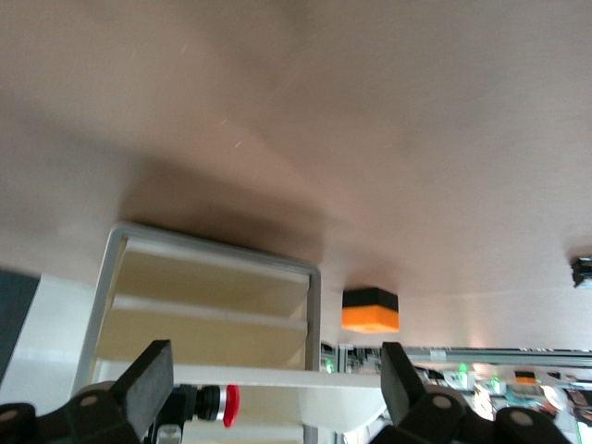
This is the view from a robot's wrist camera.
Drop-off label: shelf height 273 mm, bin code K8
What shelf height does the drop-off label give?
273 mm
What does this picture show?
It shows dark gripper fingers in front of a grey-framed beige panel, a red-ended black part, an orange and black block, and a broad plain surface, with a busy, blurry background.
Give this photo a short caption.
Gripper view of a cluttered workspace
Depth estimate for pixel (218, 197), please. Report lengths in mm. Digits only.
351
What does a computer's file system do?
It organises how files are stored on a drive and found again.
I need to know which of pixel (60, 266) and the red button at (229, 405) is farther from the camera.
pixel (60, 266)
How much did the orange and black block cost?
I can't tell from a photo.
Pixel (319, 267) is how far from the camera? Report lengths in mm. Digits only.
539
